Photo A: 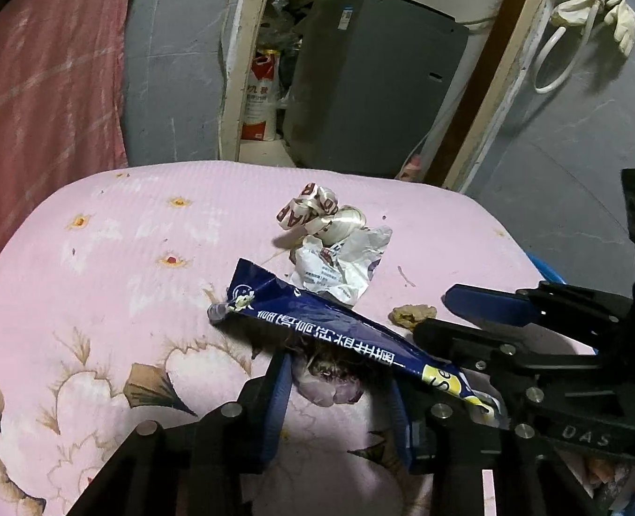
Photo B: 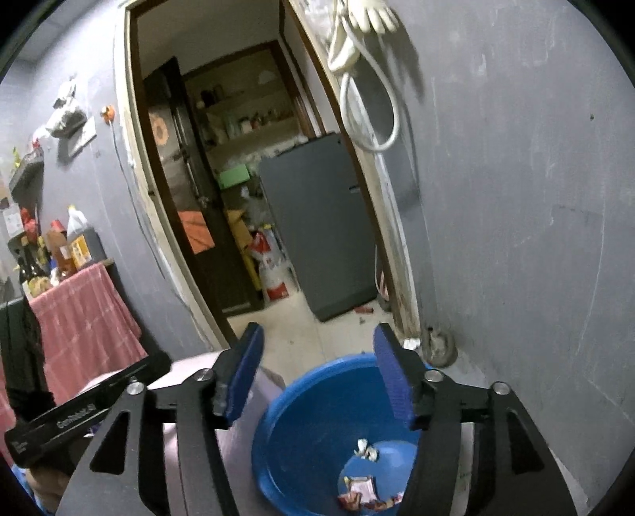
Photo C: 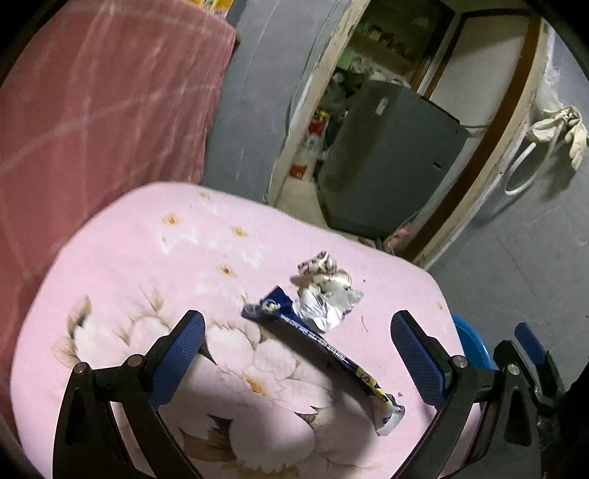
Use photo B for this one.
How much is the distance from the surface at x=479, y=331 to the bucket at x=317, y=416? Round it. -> ~22 in.
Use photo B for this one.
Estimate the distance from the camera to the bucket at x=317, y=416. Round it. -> ~14 in.
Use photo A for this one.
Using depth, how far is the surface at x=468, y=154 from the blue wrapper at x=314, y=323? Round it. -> ~36 in.
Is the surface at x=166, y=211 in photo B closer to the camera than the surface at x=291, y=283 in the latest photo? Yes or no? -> No.
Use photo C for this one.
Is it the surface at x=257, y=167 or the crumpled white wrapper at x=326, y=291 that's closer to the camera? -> The crumpled white wrapper at x=326, y=291.
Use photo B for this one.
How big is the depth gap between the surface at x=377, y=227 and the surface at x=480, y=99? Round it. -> ~20 in.
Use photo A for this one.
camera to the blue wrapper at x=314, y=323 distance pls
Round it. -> ~4 in.
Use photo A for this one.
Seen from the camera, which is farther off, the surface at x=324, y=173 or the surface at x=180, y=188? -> The surface at x=324, y=173.
